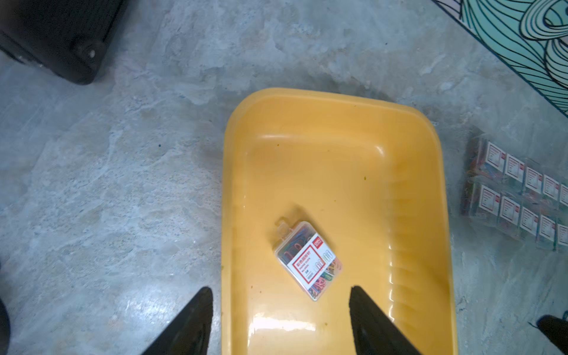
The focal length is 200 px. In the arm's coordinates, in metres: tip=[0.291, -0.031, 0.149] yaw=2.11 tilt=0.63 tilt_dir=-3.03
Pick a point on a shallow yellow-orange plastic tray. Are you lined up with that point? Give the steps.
Shallow yellow-orange plastic tray: at (332, 160)
Going straight down, the gripper lands at: (244, 240)
Gap right in the picture ~ 0.115 m
Gap up in the picture ~ 0.093 m
Picture right, in the arm's axes = (cos(yaw), sin(yaw)) = (cos(2.11), sin(2.11)) = (-0.513, 0.858)
Picture up, in the arm's axes = (-sin(yaw), cos(yaw)) = (-0.858, -0.513)
Move = gap right * picture right + gap up * picture up = 0.115 * (-0.513, 0.858) + 0.093 * (-0.858, -0.513) = (-0.139, 0.051) m
Goal = tip + move = (0.291, -0.031) + (-0.139, 0.051) = (0.152, 0.020) m
Length of the move = sqrt((-0.139)**2 + 0.051**2) = 0.148 m
Lined up (within 0.02 m)? 0.148 >= 0.02, so no
